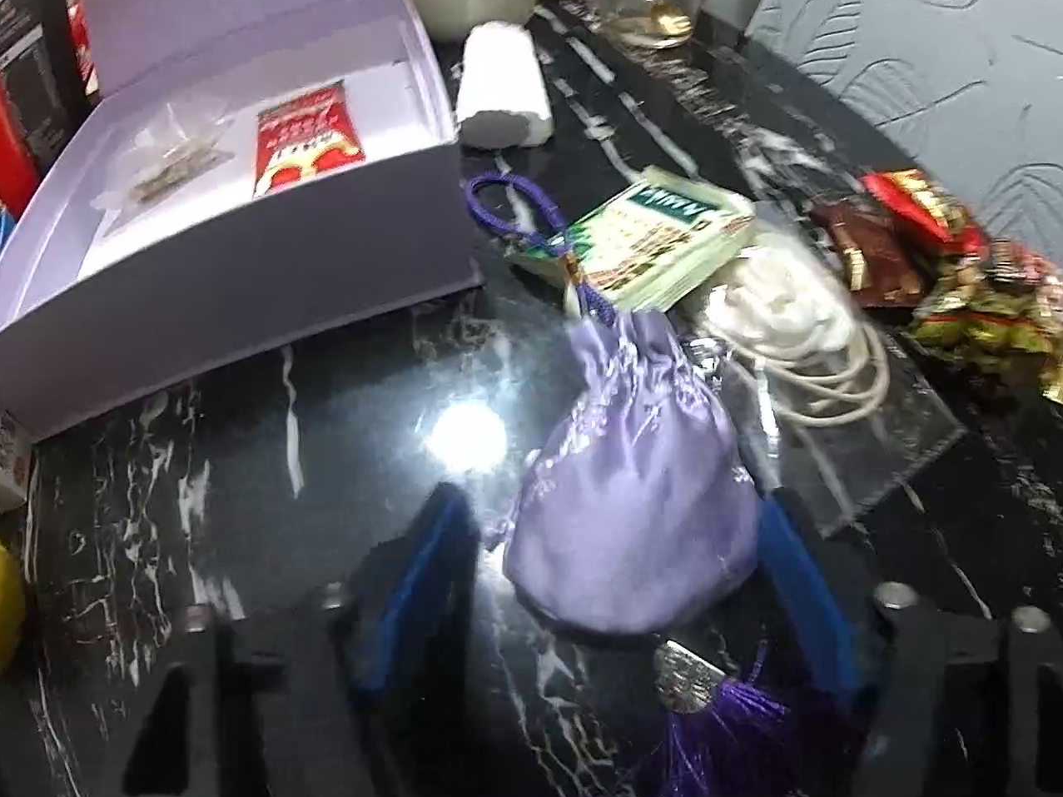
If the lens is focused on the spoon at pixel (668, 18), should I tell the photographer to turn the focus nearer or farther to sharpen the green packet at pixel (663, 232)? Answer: nearer
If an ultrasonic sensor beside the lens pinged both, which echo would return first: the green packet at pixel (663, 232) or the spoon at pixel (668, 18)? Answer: the green packet
